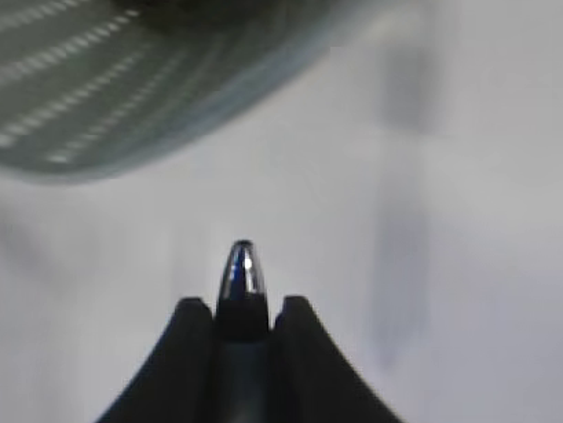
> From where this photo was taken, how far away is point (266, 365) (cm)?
It's roughly 10.7 centimeters from the lens.
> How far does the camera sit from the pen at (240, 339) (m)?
That's 0.106 meters.
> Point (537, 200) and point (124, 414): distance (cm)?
Around 14.6 centimeters.
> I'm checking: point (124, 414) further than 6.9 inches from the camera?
no
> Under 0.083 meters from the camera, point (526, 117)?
no
